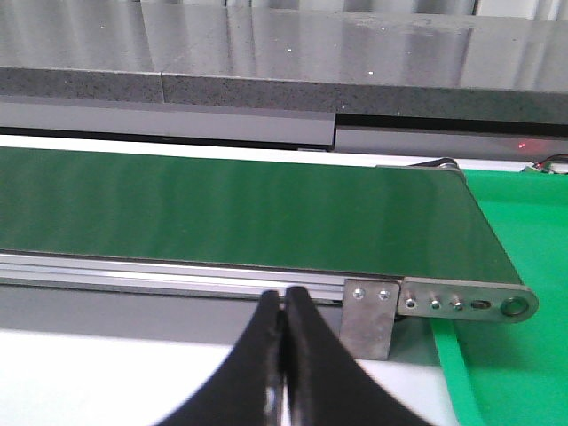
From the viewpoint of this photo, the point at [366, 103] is 0.542 m away.
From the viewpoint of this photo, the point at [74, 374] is 0.288 m away.
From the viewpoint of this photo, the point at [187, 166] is 0.389 m away.
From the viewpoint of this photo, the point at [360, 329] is 0.289 m away.
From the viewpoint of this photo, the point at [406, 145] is 0.587 m away.
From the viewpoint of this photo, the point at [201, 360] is 0.300 m away.
